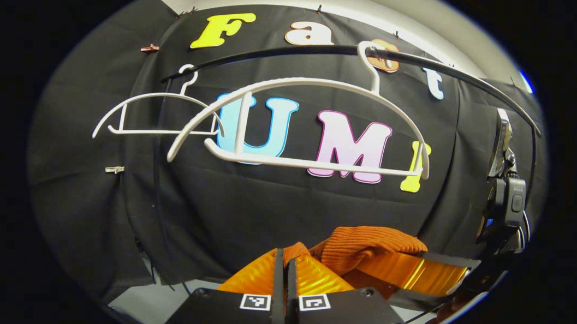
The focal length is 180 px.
What is the depth value of the point at [146, 158]? Use centimetres. Roughly is fine.
The camera is 63 cm from the point at [146, 158].

Depth of the point at [142, 151] from the viewer? Use centimetres. Roughly is fine.
The point at [142, 151] sits about 62 cm away.

From where the camera sits, does the point at [199, 206] lie nearer than the point at [238, 296]? (Y/N)
N

